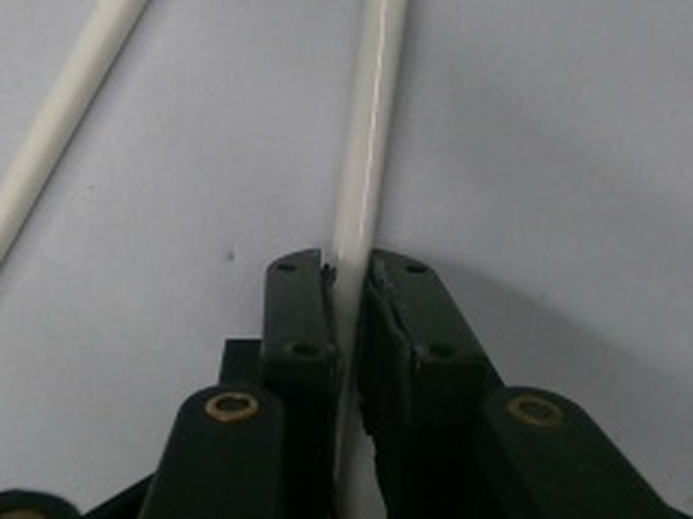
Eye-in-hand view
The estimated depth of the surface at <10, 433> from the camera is 109 millimeters.
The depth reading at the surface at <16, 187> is 111 millimeters.
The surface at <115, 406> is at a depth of 109 millimeters.
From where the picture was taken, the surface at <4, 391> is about 110 millimeters away.
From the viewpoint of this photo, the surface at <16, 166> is 111 millimeters away.
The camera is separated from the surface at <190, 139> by 110 millimeters.
